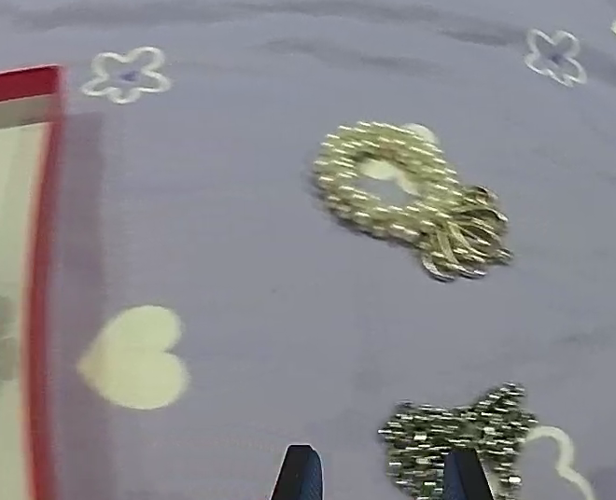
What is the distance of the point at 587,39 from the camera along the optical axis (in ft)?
1.075

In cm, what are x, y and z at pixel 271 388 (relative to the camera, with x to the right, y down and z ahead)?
(-1.2, 4.4, 18.0)

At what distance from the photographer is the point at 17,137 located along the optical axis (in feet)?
0.790

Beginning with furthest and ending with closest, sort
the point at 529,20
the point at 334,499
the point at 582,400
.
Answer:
the point at 529,20
the point at 582,400
the point at 334,499

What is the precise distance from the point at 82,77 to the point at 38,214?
4.46 inches

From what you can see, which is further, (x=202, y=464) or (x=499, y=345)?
(x=499, y=345)

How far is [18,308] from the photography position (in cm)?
18.6

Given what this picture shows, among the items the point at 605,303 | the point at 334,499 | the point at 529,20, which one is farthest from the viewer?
the point at 529,20

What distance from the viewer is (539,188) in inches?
10.02

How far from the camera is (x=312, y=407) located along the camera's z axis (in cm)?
17.7

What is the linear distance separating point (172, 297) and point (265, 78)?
0.417ft

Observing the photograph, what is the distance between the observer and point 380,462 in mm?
168

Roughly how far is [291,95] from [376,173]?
0.059 m

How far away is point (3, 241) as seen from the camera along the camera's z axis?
0.669ft

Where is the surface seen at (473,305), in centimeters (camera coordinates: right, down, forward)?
(6.2, 2.0, 21.0)

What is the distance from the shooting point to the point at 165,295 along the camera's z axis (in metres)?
0.197

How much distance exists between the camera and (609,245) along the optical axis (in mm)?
242

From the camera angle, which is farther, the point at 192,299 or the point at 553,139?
the point at 553,139

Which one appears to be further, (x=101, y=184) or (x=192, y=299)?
(x=101, y=184)

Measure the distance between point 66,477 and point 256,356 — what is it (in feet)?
0.238

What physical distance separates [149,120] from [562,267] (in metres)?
0.193

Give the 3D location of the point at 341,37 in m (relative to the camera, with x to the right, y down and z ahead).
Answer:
(0.015, -0.114, 0.294)
